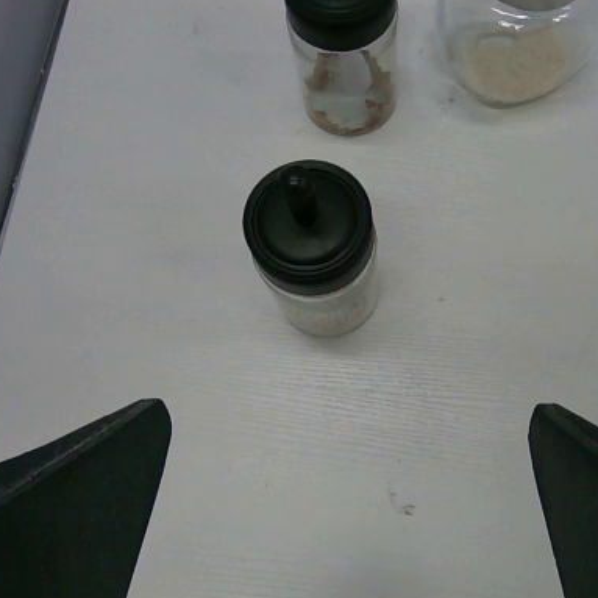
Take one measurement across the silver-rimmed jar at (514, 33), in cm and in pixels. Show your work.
True size ≈ 9.4 cm
Opposite edges: (437, 33), (594, 33)
Size in the image = 594 − 437 = 157 px
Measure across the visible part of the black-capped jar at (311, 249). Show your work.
True size ≈ 5.8 cm
Opposite edges: (254, 259), (376, 239)
Size in the image = √((376 − 254)² + (259 − 239)²) = 124 px
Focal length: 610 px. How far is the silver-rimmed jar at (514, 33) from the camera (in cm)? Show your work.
Distance from the camera = focal length × true size / size in the image = 610 × 9.4 / 157 = 36.5 cm
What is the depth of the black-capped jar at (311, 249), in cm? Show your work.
Distance from the camera = focal length × true size / size in the image = 610 × 5.8 / 124 = 28.5 cm
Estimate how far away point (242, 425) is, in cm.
37.1
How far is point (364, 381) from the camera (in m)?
0.38
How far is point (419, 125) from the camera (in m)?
0.41
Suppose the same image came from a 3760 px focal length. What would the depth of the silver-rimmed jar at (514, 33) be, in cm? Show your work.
Distance from the camera = focal length × true size / size in the image = 3760 × 9.4 / 157 = 225.1 cm
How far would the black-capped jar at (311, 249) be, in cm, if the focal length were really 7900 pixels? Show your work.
Distance from the camera = focal length × true size / size in the image = 7900 × 5.8 / 124 = 369.5 cm
